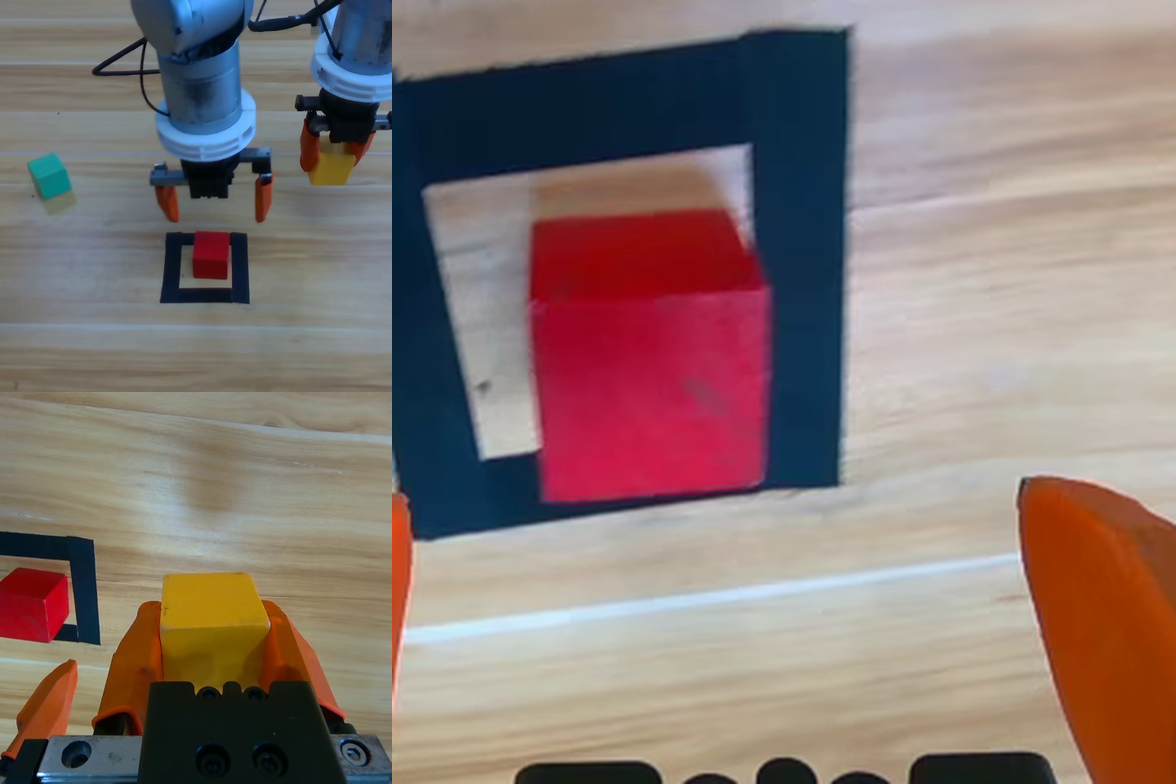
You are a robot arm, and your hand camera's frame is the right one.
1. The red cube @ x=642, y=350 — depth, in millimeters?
about 172 mm
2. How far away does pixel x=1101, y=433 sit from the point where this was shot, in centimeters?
about 25.4 cm
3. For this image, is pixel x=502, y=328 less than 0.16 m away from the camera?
no
